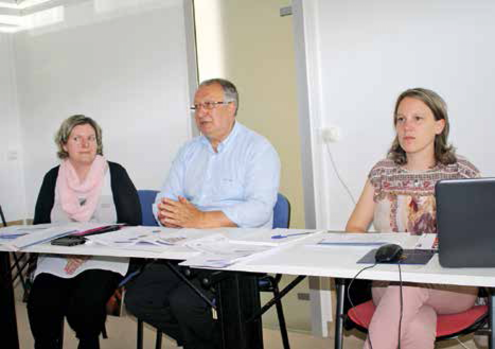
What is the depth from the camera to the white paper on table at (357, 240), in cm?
199.2
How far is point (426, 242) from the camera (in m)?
1.862
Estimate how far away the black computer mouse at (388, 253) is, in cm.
164.4
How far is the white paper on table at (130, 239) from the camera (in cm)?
227.0
